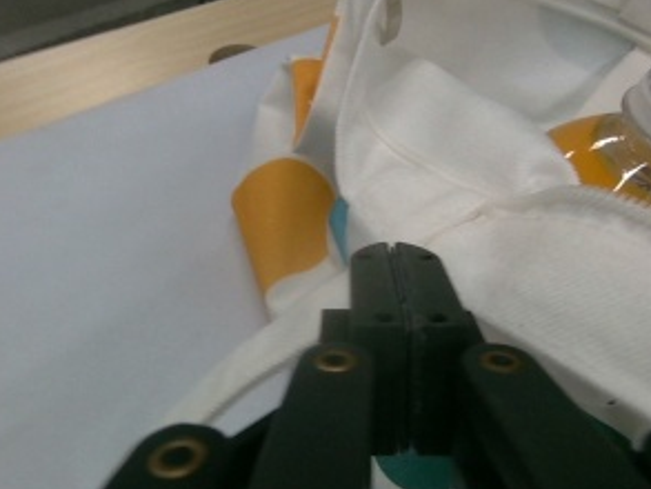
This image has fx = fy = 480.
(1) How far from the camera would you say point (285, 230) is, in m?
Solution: 0.222 metres
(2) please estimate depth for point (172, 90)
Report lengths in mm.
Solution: 329 millimetres
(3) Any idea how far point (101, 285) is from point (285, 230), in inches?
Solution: 3.8 inches
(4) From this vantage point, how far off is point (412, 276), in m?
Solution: 0.092 metres
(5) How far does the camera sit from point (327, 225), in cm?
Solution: 22.2 centimetres
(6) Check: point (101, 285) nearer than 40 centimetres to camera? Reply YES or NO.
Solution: YES
